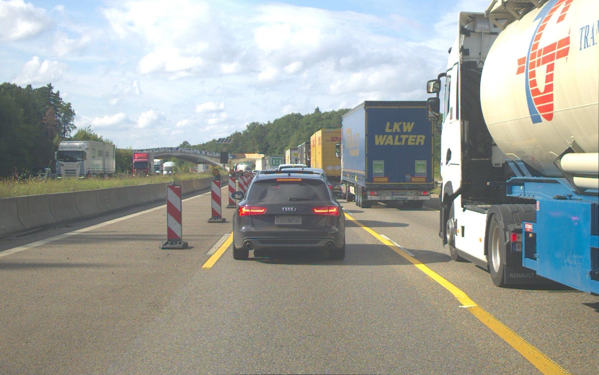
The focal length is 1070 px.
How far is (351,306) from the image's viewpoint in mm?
11992

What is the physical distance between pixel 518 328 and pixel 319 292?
344 centimetres

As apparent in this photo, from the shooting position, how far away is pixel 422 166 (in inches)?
1547

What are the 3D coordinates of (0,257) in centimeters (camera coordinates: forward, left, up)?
(1807, 501, -123)

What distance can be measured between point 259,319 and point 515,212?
13.3 feet

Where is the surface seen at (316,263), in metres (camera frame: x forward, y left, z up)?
(17.18, -0.30, -1.27)

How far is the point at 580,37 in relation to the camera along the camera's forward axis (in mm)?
10002

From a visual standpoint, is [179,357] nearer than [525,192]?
Yes

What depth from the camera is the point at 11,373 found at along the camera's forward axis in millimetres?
7881

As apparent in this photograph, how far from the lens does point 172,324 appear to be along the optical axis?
10499mm

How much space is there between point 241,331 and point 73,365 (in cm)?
205

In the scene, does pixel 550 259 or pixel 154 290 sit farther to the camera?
pixel 154 290

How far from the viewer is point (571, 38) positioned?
10359mm

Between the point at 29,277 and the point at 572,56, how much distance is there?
8178 mm

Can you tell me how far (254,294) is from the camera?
42.6ft

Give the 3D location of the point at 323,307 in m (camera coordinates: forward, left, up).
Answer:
(11.79, -0.29, -1.36)

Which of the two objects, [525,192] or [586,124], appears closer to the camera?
[586,124]

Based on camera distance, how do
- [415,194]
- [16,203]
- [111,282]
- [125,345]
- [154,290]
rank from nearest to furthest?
[125,345], [154,290], [111,282], [16,203], [415,194]

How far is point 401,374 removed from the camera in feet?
26.2

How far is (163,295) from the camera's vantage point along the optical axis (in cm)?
1281

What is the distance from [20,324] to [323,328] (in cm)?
292

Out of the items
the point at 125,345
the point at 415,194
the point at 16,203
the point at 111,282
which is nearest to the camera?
the point at 125,345

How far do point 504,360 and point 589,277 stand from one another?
1.73 m
